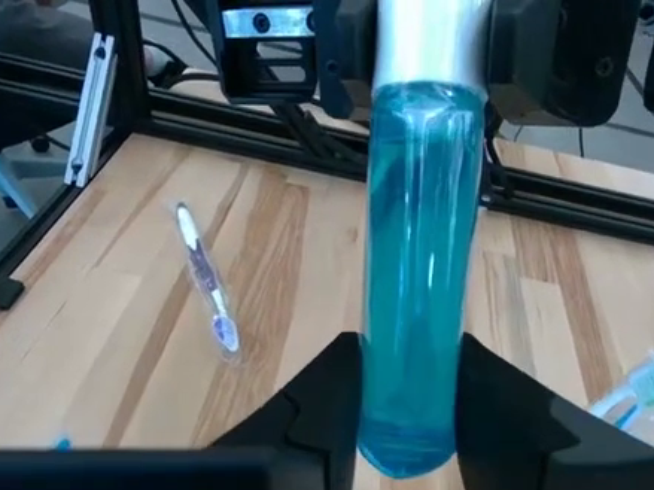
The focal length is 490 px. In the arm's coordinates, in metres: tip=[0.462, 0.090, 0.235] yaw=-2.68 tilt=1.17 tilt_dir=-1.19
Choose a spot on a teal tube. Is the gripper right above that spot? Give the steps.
Teal tube: pixel (422, 253)
Where the gripper would land: (402, 351)
Gap right in the image ≈ -0.004 m
Gap up in the image ≈ 0.000 m
Image right, in the arm's axes = (cos(yaw), sin(yaw)) = (cos(-2.68), sin(-2.68)) = (-0.895, -0.445)
Image up, in the arm's axes = (-sin(yaw), cos(yaw)) = (0.445, -0.895)
Move = gap right × image right + gap up × image up = -0.004 × (-0.895, -0.445) + 0.000 × (0.445, -0.895) = (0.004, 0.002) m
Goal = tip + move = (0.462, 0.090) + (0.004, 0.002) = (0.466, 0.092) m
Length of the move = √(0.004² + 0.002²) = 0.004 m
Lined up (within 0.02 m)? 0.004 < 0.02, so yes
